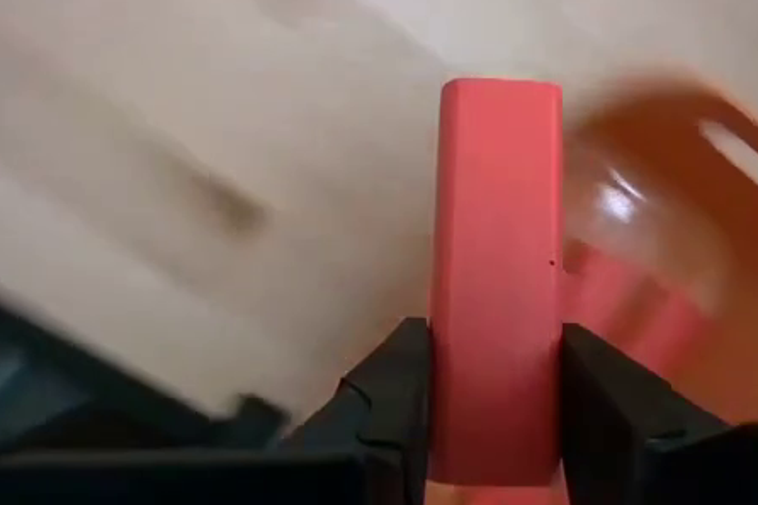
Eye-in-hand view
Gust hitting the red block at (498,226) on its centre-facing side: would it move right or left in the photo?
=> right
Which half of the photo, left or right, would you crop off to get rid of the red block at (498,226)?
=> right
